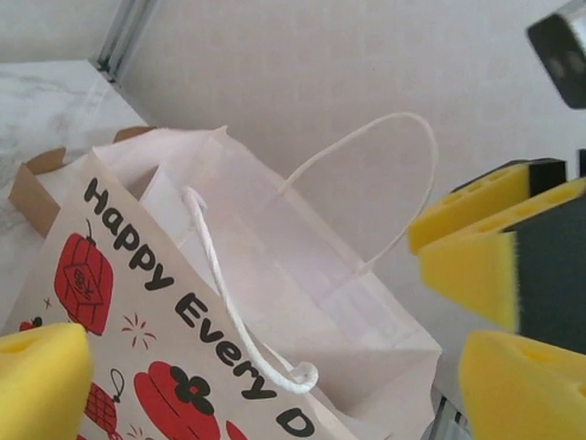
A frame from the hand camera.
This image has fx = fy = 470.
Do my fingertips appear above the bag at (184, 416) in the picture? Yes.
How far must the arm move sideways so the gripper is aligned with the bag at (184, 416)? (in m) Left: 0.050 metres.
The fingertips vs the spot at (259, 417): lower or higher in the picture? Higher.
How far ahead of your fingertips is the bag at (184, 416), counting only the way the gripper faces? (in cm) 9.2 centimetres.
